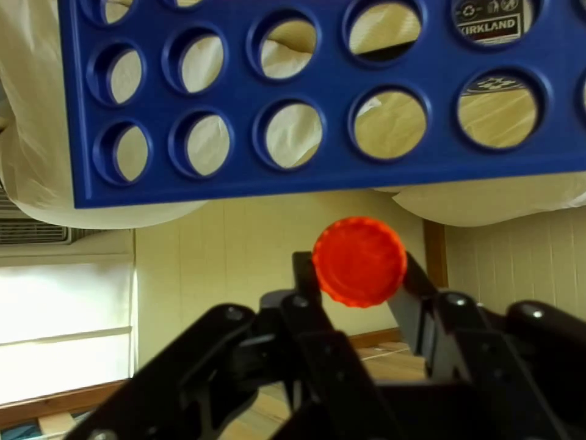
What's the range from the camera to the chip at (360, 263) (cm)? 15.0 centimetres
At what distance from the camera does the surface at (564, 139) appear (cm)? 13.8 centimetres
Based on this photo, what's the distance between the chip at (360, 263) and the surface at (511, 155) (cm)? 5.7 centimetres
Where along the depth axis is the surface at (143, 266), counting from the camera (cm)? 135.8 centimetres
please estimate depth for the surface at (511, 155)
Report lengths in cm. 14.2 centimetres
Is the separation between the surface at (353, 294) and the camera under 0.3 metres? Yes
